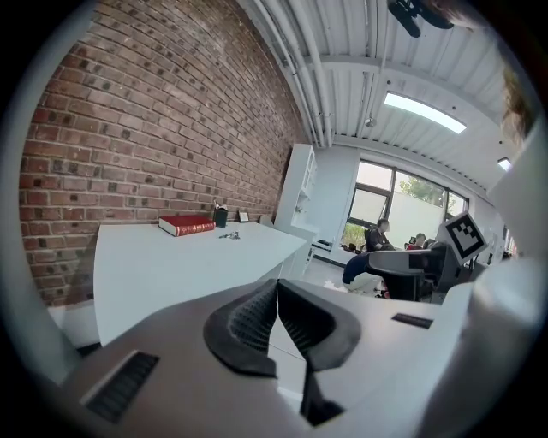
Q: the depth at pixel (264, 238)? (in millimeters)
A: About 859 millimeters
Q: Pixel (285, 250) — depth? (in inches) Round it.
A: About 29 inches
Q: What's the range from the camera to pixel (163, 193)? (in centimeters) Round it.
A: About 54 centimeters
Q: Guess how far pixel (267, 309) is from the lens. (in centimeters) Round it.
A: About 9 centimeters
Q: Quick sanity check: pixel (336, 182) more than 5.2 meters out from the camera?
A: Nope
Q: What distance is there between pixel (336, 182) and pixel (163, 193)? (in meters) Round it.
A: About 2.78 meters
